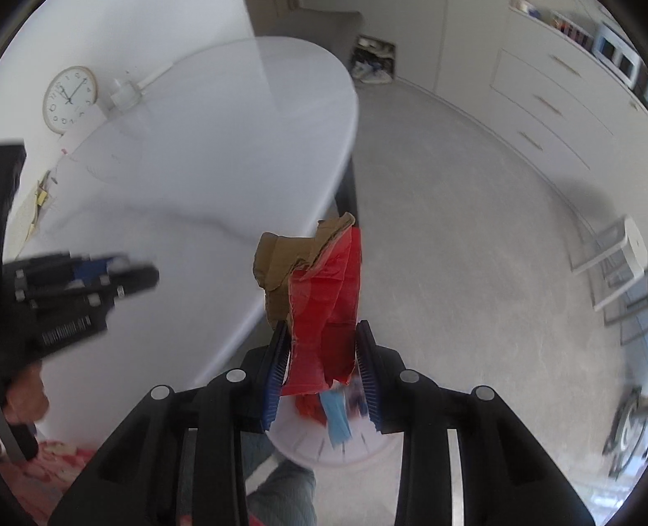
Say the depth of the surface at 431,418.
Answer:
The camera is 2.1 inches from the surface at 431,418.
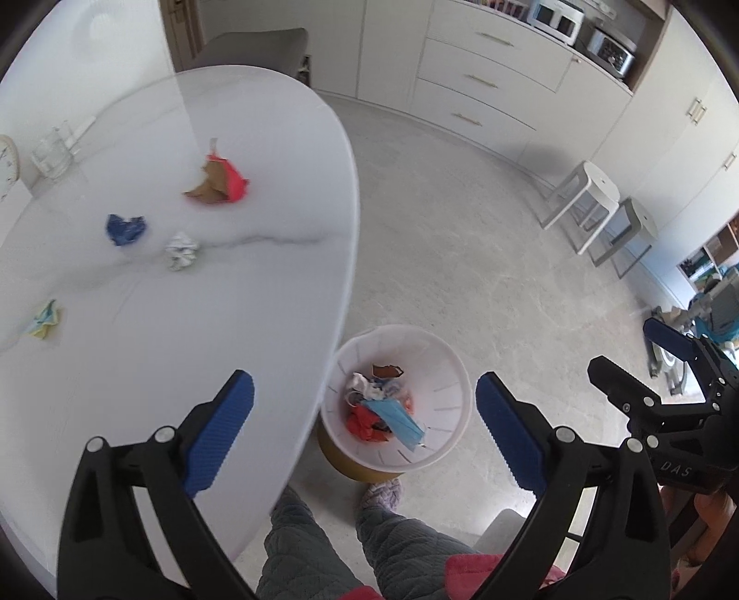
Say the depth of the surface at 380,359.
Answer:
The camera is 22.9 inches from the surface at 380,359.
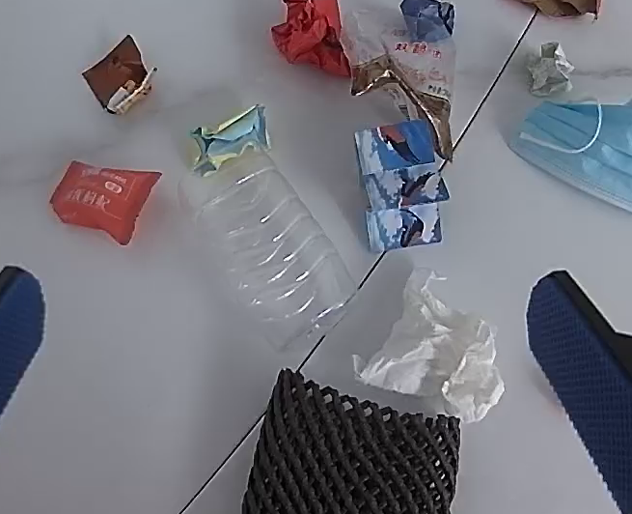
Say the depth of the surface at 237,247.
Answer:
The camera is 15.3 inches from the surface at 237,247.
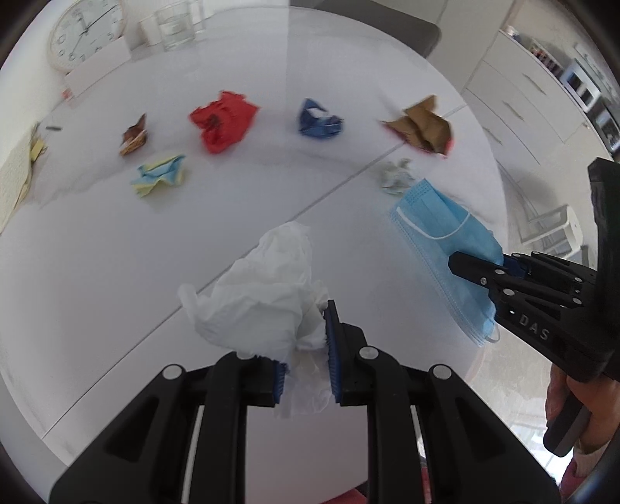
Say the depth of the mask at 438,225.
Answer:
The camera is 6.4 inches from the mask at 438,225.
